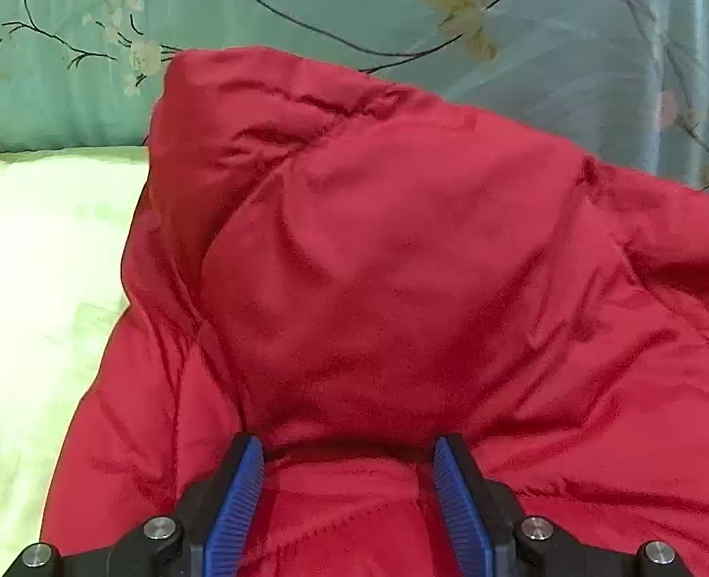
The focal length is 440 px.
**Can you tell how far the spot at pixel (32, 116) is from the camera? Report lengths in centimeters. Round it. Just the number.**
22

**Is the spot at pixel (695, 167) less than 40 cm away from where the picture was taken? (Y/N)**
Y

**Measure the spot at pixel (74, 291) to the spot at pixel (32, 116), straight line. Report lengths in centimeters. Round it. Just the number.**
15

